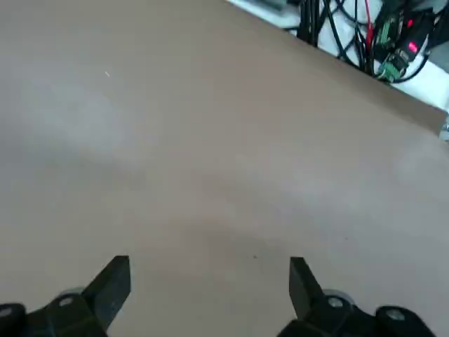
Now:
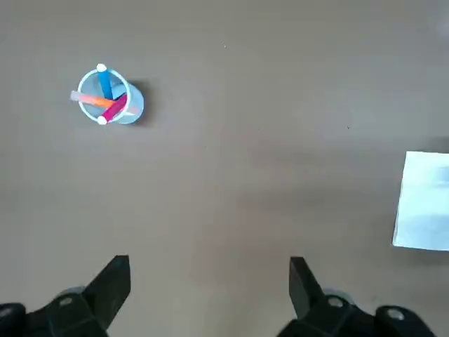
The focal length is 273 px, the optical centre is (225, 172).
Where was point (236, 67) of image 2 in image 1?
[118, 118]
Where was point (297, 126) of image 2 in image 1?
[185, 233]
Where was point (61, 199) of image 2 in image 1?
out of view
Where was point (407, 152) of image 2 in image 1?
hidden
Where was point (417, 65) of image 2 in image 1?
[367, 201]
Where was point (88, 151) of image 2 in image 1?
out of view
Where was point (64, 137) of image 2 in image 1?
out of view
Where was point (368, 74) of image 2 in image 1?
[305, 192]
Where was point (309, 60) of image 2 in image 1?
[231, 146]
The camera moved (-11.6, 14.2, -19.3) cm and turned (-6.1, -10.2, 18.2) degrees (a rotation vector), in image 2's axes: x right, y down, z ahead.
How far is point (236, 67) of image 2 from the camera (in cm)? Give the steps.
Match in image 1: (118, 118)
Lens distortion: small
With the camera's turn undone = (118, 118) rotated by (6.1, 10.2, -18.2) degrees = (153, 119)
Disparity in x = 153 - 236 = -83 px
Pixels from centre = 153 - 225 = -72 px
Depth = (focal length · move right - pixels from centre · move ahead) / disparity = (273 · (-11.6) - (-72) · (-19.3)) / (-83) = (-3166.8 - 1389.6) / (-83) = -4556.4 / (-83) = 54.9 cm
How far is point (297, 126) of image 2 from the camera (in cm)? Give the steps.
Match in image 1: (185, 233)
Lens distortion: small
With the camera's turn undone = (185, 233) rotated by (6.1, 10.2, -18.2) degrees = (249, 205)
Disparity in y = 205 - 126 = 79 px
Pixels from centre = 205 - 172 = 33 px
Depth = (focal length · move down - pixels from centre · move ahead) / disparity = (273 · 14.2 - 33 · (-19.3)) / 79 = (3876.6 - (-636.9)) / 79 = 4513.5 / 79 = 57.1 cm
